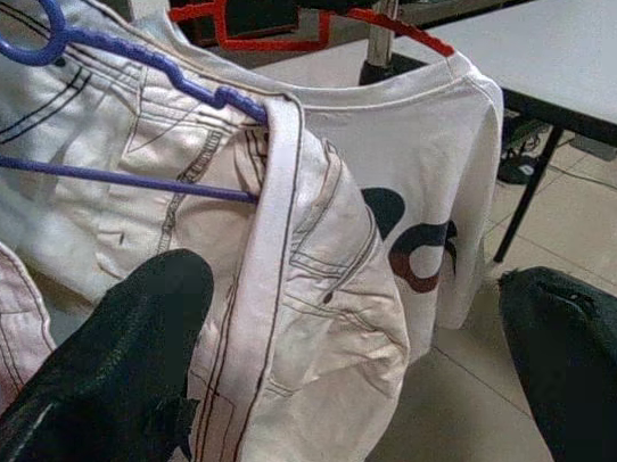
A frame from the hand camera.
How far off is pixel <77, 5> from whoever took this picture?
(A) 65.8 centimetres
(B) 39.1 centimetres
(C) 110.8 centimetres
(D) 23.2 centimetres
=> (D) 23.2 centimetres
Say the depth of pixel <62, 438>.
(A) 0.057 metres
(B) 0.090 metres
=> (A) 0.057 metres
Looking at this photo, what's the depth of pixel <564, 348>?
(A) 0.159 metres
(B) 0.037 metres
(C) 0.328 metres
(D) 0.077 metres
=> (D) 0.077 metres
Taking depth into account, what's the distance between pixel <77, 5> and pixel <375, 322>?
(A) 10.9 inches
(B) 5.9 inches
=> (A) 10.9 inches
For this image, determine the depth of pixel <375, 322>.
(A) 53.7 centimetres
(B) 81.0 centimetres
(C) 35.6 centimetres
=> (C) 35.6 centimetres
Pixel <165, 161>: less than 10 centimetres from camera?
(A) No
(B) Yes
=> (A) No
